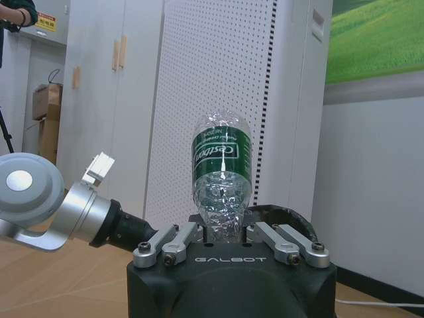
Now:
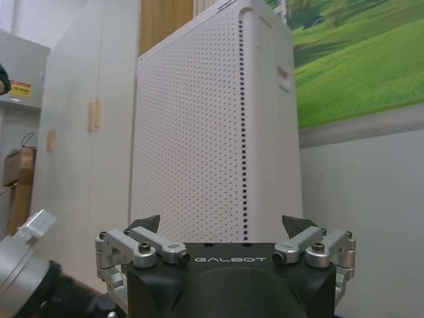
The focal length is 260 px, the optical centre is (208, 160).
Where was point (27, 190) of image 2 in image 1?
[54, 125]
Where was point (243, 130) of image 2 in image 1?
[268, 76]
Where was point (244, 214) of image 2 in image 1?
[259, 159]
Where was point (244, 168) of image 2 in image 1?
[264, 115]
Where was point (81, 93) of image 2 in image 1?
[107, 29]
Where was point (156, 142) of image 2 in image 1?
[180, 84]
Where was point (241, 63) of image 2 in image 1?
[275, 4]
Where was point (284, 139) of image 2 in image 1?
[309, 91]
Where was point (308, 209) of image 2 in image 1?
[322, 168]
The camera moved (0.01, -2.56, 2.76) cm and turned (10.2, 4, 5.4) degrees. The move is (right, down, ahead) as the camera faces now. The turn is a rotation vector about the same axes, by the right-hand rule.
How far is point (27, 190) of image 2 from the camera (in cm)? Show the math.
In image 1: (54, 125)
Lens distortion: small
With the camera's turn undone = (54, 125) rotated by (-10.2, -4, -5.4) degrees = (28, 187)
Disparity in y = 187 - 190 = -3 px, too small to triangulate
Estimated depth: about 207.6 cm
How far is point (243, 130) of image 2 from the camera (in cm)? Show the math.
In image 1: (268, 76)
Lens distortion: small
With the camera's turn undone = (268, 76) rotated by (-10.2, -4, -5.4) degrees = (242, 121)
Disparity in y = 121 - 130 = -9 px, too small to triangulate
Estimated depth: about 64.4 cm
